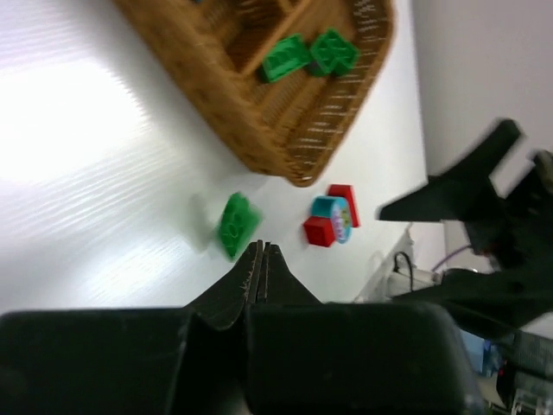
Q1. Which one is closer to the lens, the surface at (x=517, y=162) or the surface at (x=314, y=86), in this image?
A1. surface at (x=314, y=86)

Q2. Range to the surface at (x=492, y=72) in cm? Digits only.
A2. 62.4

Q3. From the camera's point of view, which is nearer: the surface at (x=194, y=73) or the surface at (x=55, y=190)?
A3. surface at (x=55, y=190)

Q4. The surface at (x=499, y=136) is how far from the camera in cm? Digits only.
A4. 24.4

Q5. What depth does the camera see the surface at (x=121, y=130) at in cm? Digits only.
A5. 24.6

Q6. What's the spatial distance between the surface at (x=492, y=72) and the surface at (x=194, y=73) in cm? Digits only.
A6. 61.1

